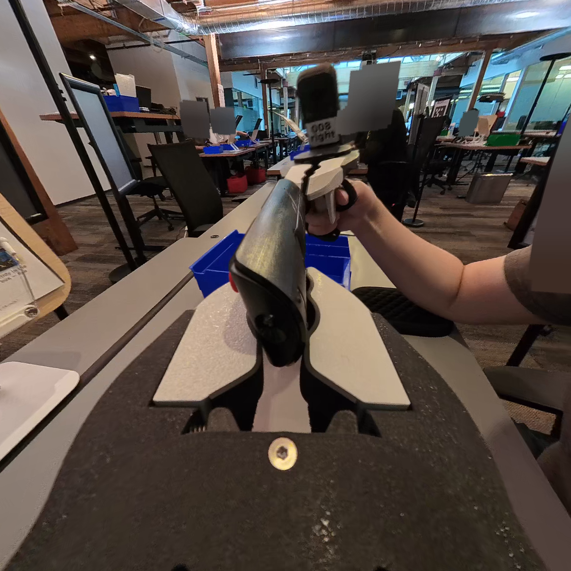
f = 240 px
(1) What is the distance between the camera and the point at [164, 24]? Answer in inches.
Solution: About 164.2 in.
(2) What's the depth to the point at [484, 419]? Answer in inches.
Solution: About 11.8 in.
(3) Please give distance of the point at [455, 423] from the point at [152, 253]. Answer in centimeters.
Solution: About 279.0 cm.
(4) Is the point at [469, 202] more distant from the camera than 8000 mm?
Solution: No.
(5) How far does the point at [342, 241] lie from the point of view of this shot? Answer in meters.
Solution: About 0.560 m.
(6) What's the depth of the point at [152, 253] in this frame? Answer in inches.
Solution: About 96.3 in.
